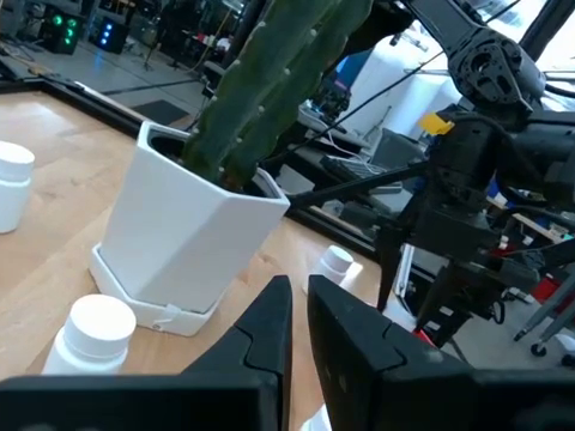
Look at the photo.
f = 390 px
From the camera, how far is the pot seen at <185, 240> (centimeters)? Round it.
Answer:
28
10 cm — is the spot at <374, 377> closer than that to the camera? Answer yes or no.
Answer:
Yes.
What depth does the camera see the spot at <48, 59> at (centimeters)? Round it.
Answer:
323
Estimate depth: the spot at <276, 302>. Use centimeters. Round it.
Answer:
9
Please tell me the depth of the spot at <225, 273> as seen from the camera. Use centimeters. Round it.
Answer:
32
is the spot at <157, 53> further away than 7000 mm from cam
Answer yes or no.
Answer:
No.
